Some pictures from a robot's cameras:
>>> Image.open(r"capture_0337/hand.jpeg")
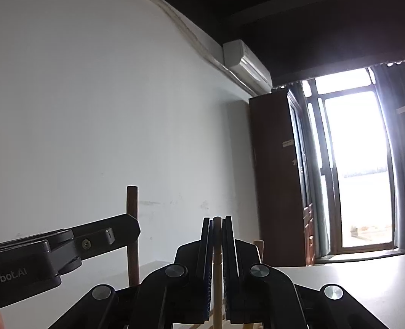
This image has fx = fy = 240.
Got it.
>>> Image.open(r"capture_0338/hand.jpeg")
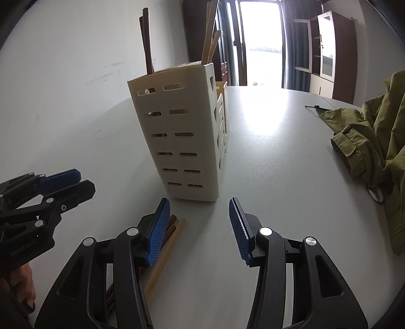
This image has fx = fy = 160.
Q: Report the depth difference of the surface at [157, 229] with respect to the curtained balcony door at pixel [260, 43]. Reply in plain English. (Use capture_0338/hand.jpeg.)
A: Approximately -2.07 meters.
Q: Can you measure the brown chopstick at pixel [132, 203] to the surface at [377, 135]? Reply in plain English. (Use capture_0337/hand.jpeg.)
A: Roughly 3.29 meters in a straight line.
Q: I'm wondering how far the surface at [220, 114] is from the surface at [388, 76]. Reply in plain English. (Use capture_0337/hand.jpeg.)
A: Estimated: 2.42 meters.
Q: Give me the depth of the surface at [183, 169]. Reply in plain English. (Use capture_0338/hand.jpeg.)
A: Roughly 0.16 meters from the viewpoint.
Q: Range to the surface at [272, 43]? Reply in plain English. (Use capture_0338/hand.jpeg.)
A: 2.05 meters or so.
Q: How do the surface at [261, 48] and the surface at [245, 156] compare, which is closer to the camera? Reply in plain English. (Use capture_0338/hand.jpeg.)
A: It's the surface at [245, 156].
